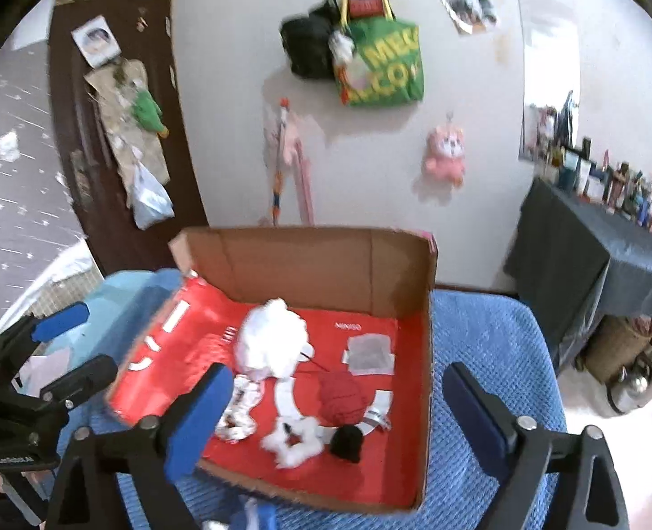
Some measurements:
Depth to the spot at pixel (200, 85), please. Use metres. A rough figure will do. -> 1.14 metres.
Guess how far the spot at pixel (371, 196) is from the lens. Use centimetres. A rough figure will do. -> 127 centimetres.
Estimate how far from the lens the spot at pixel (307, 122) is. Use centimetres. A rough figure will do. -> 114 centimetres.
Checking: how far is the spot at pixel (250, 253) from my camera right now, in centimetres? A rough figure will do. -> 37 centimetres.
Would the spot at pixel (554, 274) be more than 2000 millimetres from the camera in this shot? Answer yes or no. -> No.
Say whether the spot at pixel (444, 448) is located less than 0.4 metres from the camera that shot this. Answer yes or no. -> Yes.
